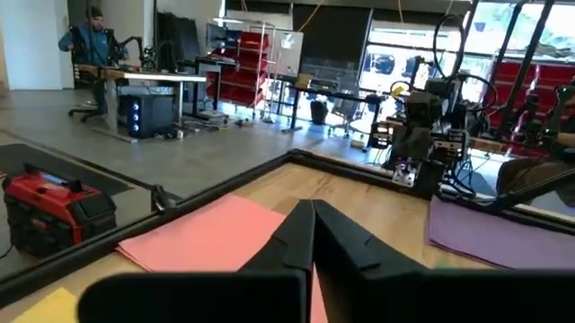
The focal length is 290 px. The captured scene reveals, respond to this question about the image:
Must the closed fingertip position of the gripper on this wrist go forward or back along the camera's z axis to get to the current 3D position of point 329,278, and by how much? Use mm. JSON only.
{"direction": "back", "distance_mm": 28}

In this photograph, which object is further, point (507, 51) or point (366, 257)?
point (507, 51)

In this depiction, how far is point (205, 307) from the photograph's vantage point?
3.6 centimetres

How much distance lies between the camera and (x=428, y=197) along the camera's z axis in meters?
0.644

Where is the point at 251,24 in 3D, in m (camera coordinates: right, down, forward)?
(-0.502, -1.815, 3.755)

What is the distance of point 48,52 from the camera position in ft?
13.807

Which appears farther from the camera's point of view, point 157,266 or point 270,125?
point 270,125

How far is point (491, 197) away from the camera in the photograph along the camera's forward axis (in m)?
0.630

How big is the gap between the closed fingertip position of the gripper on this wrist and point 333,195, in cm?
49.4

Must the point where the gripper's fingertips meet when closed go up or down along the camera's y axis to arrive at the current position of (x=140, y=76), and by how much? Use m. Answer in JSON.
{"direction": "up", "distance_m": 0.897}

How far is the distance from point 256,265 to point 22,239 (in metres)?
1.882

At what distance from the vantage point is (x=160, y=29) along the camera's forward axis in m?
3.138

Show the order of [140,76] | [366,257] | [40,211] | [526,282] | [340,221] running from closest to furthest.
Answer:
[526,282] → [366,257] → [340,221] → [40,211] → [140,76]

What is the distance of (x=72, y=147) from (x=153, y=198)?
2.918 meters

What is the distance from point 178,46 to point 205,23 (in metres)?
0.769

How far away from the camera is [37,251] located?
136.5 centimetres

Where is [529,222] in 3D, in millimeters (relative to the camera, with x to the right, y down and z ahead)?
(494, 121, 593)

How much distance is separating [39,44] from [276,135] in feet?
11.942

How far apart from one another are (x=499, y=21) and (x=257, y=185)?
3.402 meters

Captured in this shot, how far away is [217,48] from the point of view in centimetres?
390.8

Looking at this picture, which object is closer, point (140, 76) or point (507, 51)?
point (507, 51)

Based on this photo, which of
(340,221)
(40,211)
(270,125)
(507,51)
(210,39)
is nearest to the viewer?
(340,221)

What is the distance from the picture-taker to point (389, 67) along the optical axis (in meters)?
3.468

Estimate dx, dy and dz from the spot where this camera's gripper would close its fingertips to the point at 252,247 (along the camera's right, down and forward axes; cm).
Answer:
(-6.2, 9.4, 28.7)

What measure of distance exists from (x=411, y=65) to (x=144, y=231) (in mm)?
3649

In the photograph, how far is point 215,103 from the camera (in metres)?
4.212

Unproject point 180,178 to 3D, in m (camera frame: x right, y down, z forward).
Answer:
(-0.897, 0.111, 2.376)
